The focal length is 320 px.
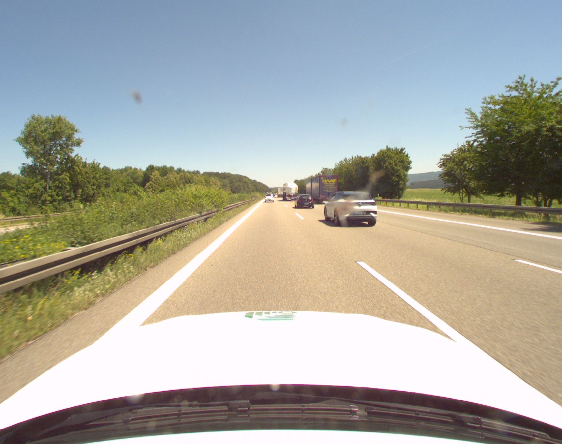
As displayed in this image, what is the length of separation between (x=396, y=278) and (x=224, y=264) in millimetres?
3459

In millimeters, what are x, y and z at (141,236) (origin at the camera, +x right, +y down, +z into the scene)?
(-3424, 336, 7672)

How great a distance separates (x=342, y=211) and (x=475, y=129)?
21552mm

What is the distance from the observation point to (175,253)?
27.0ft

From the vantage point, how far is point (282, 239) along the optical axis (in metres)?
10.8

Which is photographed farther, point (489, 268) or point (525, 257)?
point (525, 257)

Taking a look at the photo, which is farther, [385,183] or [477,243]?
[385,183]

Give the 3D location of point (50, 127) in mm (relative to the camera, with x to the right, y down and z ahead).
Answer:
(-25707, -10317, 33362)

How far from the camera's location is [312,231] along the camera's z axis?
1279 cm

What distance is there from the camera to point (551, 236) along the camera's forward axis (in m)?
11.0

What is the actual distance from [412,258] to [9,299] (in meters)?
7.31

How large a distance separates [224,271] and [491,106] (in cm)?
2795

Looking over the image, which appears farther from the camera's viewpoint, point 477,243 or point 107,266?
point 477,243

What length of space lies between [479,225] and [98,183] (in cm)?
4650

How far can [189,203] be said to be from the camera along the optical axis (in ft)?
46.3

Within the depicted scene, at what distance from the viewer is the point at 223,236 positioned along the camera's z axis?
1149 cm

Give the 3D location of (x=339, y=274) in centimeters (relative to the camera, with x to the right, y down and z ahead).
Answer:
(104, 94, 607)

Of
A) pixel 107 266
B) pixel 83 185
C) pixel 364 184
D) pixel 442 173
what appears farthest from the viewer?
pixel 364 184

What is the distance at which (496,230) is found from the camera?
13.0m

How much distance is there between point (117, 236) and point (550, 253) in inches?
395

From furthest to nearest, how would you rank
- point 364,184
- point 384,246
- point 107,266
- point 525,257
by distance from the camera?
point 364,184 → point 384,246 → point 525,257 → point 107,266

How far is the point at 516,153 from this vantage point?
79.9ft

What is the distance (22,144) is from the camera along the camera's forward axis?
34.0m
